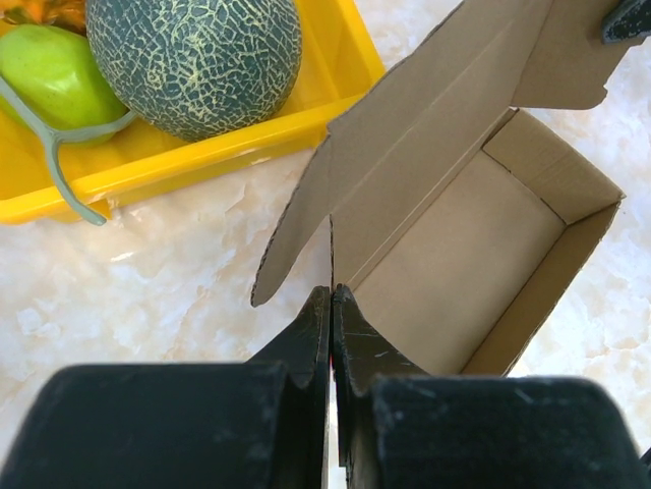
farther of the surface at (107, 74) and the surface at (522, 140) - The surface at (522, 140)
farther of the surface at (112, 78) and the surface at (229, 254) - The surface at (229, 254)
farther of the surface at (27, 149) and the surface at (250, 48) - The surface at (27, 149)
the surface at (27, 149) to the surface at (107, 74) dist - 4 inches
lens-to-surface at (91, 189) distance - 9 inches
